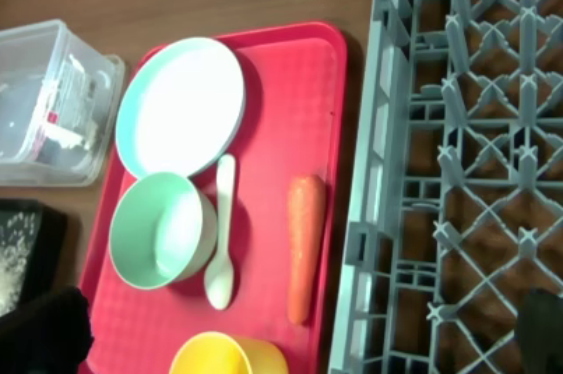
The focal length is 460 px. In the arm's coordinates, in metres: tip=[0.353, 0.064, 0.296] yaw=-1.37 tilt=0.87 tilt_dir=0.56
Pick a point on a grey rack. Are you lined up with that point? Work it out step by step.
Grey rack: pixel (559, 85)
Spot straight below the gripper: (440, 314)
Offset right in the picture ≈ 0.103 m
Offset up in the picture ≈ 0.168 m
Picture right, in the arm's axes = (cos(yaw), sin(yaw)) = (cos(-1.37), sin(-1.37)) = (0.199, -0.980)
Picture up, in the arm's axes = (-sin(yaw), cos(yaw)) = (0.980, 0.199)
Move = offset right × picture right + offset up × picture up = 0.103 × (0.199, -0.980) + 0.168 × (0.980, 0.199) = (0.185, -0.068) m
Target = tip + move = (0.353, 0.064) + (0.185, -0.068) = (0.538, -0.004) m
Distance to move = √(0.185² + (-0.068)²) = 0.197 m
Lined up (within 0.02 m)? 0.197 ≥ 0.02, so no
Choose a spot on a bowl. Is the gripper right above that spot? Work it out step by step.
Bowl: pixel (164, 214)
Spot straight below the gripper: (440, 314)
Offset right in the picture ≈ -0.294 m
Offset up in the picture ≈ 0.104 m
Picture right, in the arm's axes = (cos(yaw), sin(yaw)) = (cos(-1.37), sin(-1.37)) = (0.199, -0.980)
Picture up, in the arm's axes = (-sin(yaw), cos(yaw)) = (0.980, 0.199)
Move = offset right × picture right + offset up × picture up = -0.294 × (0.199, -0.980) + 0.104 × (0.980, 0.199) = (0.043, 0.309) m
Target = tip + move = (0.353, 0.064) + (0.043, 0.309) = (0.396, 0.373) m
Distance to move = √(0.043² + 0.309²) = 0.312 m
Lined up (within 0.02 m)? 0.312 ≥ 0.02, so no
